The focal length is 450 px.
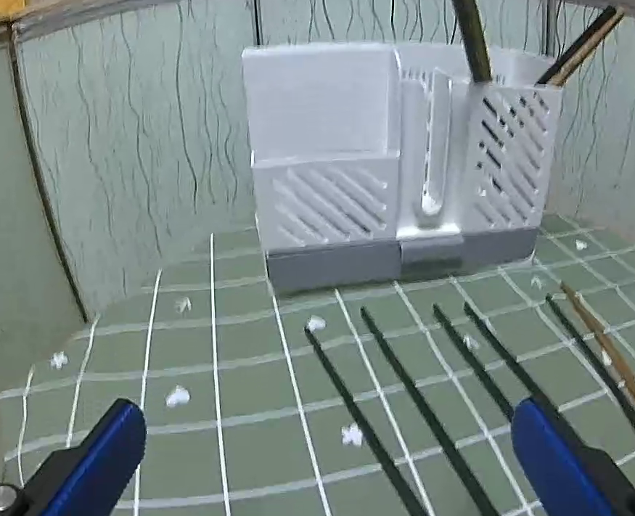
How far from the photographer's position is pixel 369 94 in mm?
296

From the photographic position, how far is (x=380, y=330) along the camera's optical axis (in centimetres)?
30.8

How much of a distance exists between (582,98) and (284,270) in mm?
599

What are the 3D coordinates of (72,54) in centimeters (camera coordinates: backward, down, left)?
(-61.4, -34.7, 41.1)

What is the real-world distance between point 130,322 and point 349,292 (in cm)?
17.4

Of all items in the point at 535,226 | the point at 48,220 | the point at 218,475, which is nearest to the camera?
the point at 218,475

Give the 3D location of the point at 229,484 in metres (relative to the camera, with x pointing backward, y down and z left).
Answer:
(-0.206, 0.116, 0.046)

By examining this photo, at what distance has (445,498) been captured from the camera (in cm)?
19.3

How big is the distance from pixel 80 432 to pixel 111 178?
599 mm

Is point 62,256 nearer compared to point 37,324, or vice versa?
point 37,324

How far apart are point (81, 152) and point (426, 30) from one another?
0.609 metres

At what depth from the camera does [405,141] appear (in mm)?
307

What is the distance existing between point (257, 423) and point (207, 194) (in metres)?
0.561

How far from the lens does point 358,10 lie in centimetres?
58.7

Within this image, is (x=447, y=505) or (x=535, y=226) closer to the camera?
(x=447, y=505)

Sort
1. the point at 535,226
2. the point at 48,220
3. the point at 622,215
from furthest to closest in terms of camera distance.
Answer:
the point at 48,220
the point at 622,215
the point at 535,226

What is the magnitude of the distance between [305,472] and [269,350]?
0.328ft

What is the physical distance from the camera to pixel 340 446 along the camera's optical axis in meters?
0.226

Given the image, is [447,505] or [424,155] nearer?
[447,505]

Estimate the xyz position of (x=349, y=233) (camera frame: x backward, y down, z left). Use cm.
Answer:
(-33.4, -1.9, -2.4)

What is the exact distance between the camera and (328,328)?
312mm

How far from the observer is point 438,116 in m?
0.299

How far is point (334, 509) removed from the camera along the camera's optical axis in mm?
193
